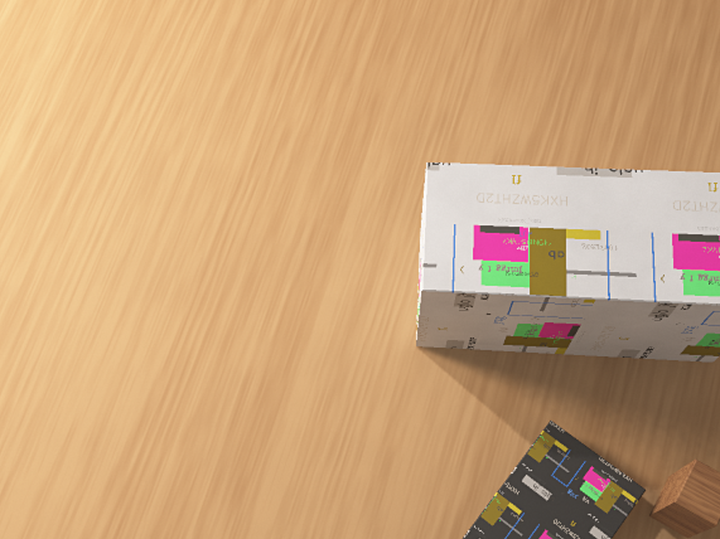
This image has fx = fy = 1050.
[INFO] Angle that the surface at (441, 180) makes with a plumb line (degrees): 90
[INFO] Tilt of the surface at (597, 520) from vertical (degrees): 90
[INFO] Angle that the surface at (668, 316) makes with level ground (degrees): 90
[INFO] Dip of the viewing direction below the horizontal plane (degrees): 70
